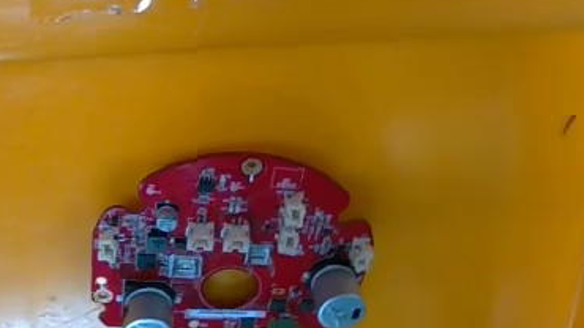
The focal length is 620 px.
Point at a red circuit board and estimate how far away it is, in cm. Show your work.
Location: (277, 223)
Endpoints: (93, 257), (371, 257)
Span in the image = 371 − 93 = 278 px
True span ≈ 8.8 cm
Depth = focal length × true span ÷ span in the image = 620 × 8.8 ÷ 278 = 19.6 cm
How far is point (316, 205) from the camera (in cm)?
19.6
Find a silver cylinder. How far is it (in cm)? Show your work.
Location: (336, 297)
Endpoints: (315, 303), (359, 291)
Span in the image = √((359 − 315)² + (303 − 291)²) = 46 px
True span ≈ 1.5 cm
Depth = focal length × true span ÷ span in the image = 620 × 1.5 ÷ 46 = 20.2 cm
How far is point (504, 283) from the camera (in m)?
0.24
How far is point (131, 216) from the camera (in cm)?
19.0
